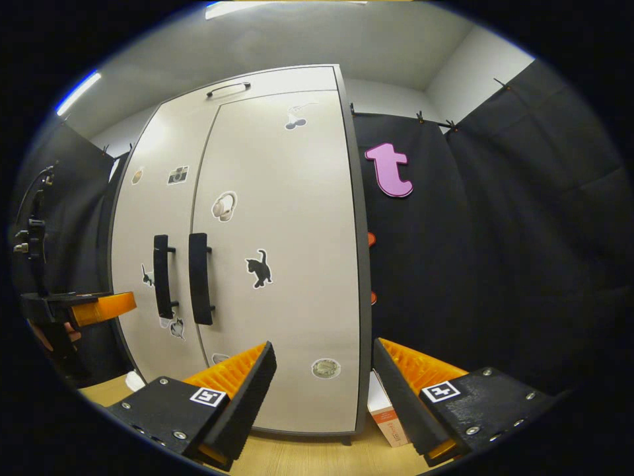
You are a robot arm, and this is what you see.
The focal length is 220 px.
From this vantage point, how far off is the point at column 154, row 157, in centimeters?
33.1cm or so.
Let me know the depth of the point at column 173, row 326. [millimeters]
Somewhere near 274mm.
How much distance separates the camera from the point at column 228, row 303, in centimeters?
Looks like 27.9cm.
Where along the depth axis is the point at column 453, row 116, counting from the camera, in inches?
Around 45.7in.
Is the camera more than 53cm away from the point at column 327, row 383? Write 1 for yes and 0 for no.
0
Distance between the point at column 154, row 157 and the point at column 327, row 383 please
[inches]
Straight line: 23.7in.
